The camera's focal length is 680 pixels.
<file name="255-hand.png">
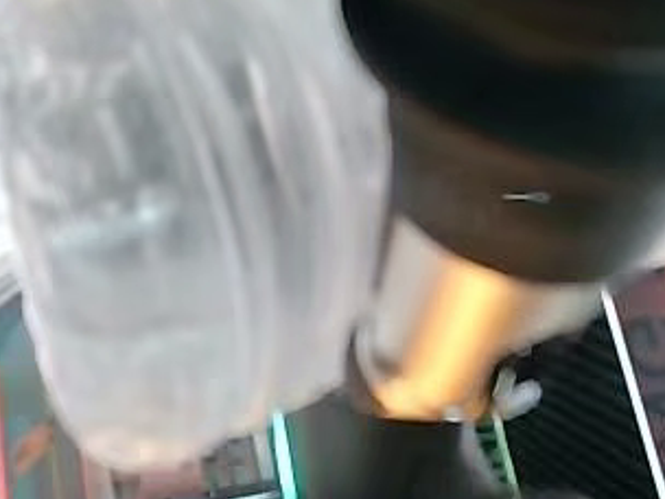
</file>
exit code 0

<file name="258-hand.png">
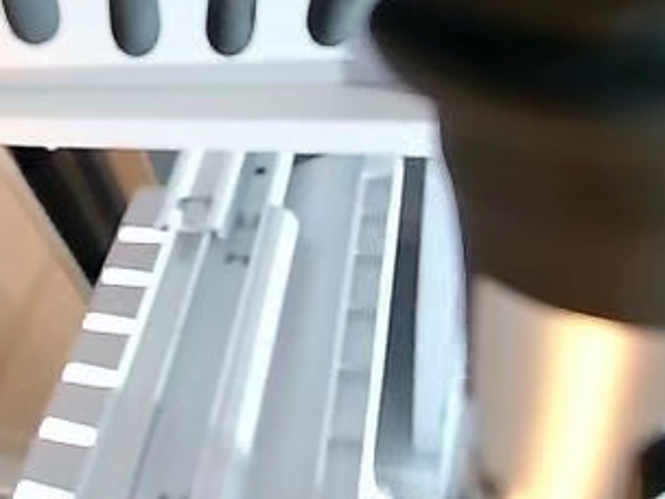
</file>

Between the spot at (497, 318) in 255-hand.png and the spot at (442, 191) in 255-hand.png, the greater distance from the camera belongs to the spot at (497, 318) in 255-hand.png.
